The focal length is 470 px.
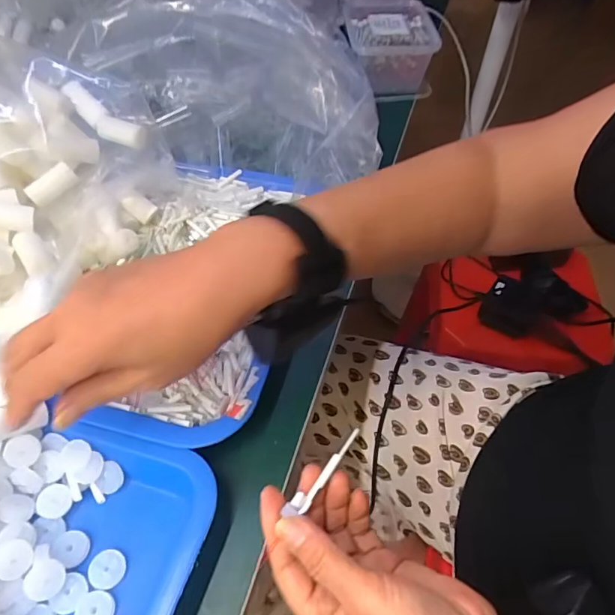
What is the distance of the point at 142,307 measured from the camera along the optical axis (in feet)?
0.780

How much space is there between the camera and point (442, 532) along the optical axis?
49.3 cm

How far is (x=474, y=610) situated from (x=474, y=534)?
192 millimetres

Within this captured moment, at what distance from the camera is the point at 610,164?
0.866 ft

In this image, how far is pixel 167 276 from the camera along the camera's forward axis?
25.2 centimetres

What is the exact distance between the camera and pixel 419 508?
1.649 feet

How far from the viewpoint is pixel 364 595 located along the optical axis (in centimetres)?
23.0

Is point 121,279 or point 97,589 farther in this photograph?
point 97,589

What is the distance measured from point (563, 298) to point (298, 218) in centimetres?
60.4

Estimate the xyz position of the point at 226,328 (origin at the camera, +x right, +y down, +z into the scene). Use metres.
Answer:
(-0.043, 0.011, 0.252)

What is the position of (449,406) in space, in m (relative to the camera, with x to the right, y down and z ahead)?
(0.154, 0.108, 0.509)

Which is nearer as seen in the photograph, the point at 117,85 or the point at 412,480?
the point at 117,85

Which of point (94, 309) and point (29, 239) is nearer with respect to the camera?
point (94, 309)

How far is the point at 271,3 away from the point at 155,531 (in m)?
0.521

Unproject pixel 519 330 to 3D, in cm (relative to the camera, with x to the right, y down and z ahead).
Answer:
(32.9, 3.6, 72.6)

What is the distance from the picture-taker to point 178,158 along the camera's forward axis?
0.471 m

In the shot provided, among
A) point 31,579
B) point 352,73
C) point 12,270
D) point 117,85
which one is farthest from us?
point 352,73

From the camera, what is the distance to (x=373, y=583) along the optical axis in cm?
23.2

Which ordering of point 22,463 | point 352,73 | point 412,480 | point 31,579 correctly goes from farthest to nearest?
point 352,73 > point 412,480 > point 22,463 > point 31,579

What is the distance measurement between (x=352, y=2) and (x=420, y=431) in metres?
0.601

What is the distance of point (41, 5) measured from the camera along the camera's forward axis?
67.9 cm

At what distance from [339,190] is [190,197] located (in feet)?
0.741

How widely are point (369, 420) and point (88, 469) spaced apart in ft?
1.013
